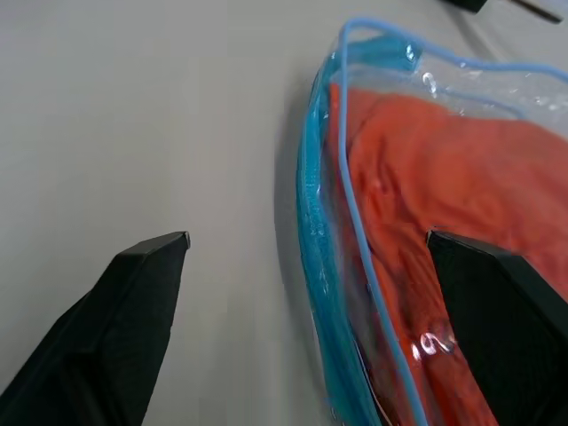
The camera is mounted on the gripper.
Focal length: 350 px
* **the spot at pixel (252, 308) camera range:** 14.1 centimeters
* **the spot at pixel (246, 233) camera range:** 15.9 centimeters
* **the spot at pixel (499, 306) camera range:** 7.1 centimeters
